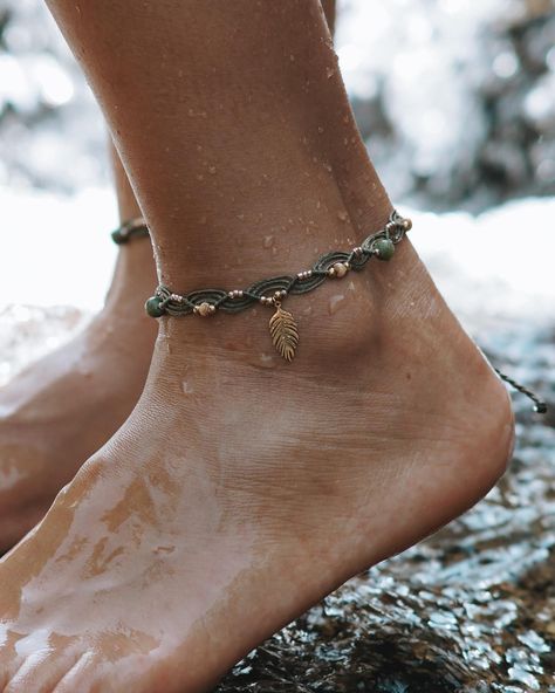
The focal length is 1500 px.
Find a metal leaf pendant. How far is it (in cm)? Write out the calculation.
Position in the image: (283, 333)
Edges: (279, 306), (289, 361)
Size in pixels = sqrt((289 - 279)^2 + (361 - 306)^2) = 56 px
Real size ≈ 1.7 cm
Depth = focal length * real size / size in pixels = 1500 * 1.7 / 56 = 45.5 cm
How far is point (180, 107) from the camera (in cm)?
43.0
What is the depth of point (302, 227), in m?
0.46
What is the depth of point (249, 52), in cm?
43.1
